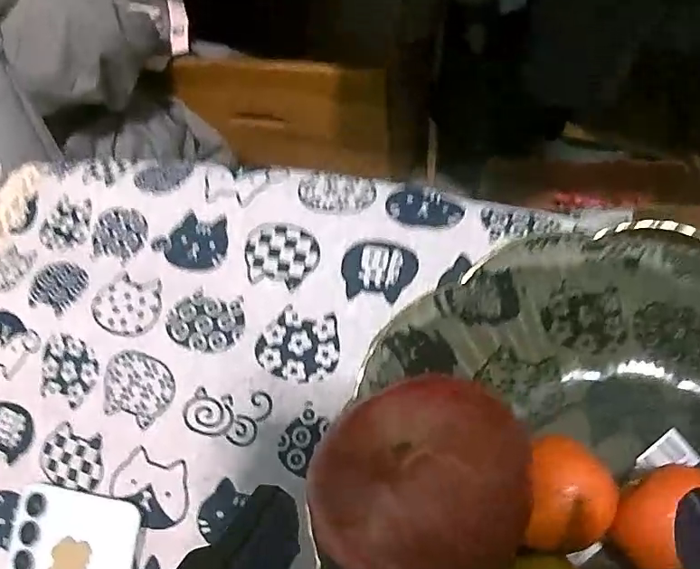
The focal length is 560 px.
[request] Which of point 383,296 and point 506,165 is the camera farther from?
[reply] Point 506,165.
[request] Which of point 646,323 and point 406,516 is the camera farther from?
[reply] Point 646,323.
[request] Tell me how far into the scene point 284,325 sits, measured from the camera.
[reply] About 271mm.
[request] How far is point 284,325 to point 43,474?
[reply] About 151mm.
[request] Point 43,474 is how far from the camera?
[reply] About 244mm.
[request] How far does point 388,374 lie from the point of view of this shot?
[reply] About 244mm.
